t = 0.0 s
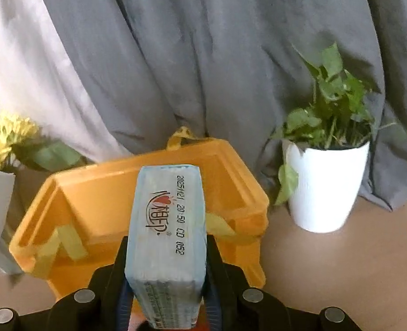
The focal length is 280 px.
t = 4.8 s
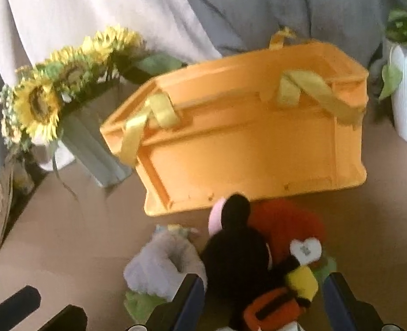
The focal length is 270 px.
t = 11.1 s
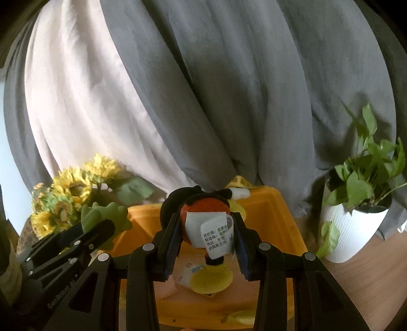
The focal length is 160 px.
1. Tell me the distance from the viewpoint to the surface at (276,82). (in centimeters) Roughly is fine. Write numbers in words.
seventeen centimetres
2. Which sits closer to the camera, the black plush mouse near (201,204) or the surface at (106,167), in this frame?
the black plush mouse near (201,204)
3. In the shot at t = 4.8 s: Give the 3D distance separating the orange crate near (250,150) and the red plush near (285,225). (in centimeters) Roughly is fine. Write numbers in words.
ten centimetres
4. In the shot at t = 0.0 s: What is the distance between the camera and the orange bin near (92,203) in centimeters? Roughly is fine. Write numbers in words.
forty-one centimetres
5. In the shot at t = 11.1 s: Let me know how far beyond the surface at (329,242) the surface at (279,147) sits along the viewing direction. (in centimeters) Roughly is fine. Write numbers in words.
nine centimetres
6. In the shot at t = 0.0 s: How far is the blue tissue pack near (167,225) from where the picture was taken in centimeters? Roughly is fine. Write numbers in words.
nine centimetres
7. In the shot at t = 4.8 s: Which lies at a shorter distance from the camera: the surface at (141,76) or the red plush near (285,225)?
the red plush near (285,225)
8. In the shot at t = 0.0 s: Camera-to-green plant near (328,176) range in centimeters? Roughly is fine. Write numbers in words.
thirty-four centimetres
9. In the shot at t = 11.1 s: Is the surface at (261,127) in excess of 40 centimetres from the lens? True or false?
false
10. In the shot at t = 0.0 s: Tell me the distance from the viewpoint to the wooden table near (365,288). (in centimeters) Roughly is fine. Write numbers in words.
thirty centimetres
